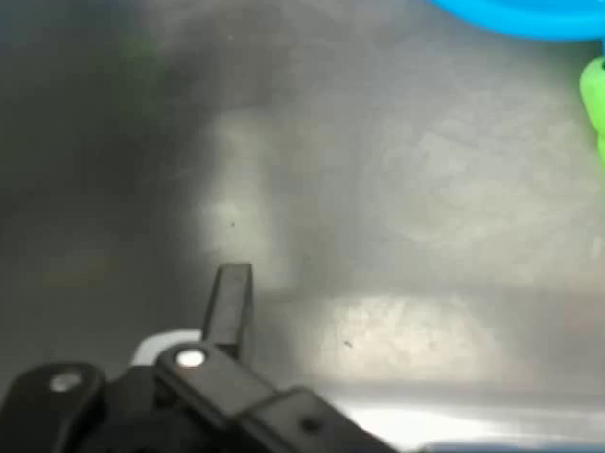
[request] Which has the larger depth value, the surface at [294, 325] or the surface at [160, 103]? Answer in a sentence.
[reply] Comparing the surface at [160, 103] and the surface at [294, 325], the more distant object is the surface at [294, 325].
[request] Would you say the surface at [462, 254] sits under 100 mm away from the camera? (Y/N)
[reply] N
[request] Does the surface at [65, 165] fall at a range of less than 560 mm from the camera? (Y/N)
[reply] Y
